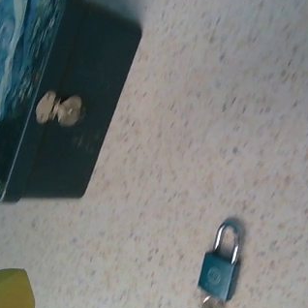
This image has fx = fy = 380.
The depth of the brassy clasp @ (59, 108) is 30.2 cm.
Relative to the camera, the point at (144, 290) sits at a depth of 29.7 cm.
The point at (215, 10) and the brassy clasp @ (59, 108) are 13.8 cm apart.
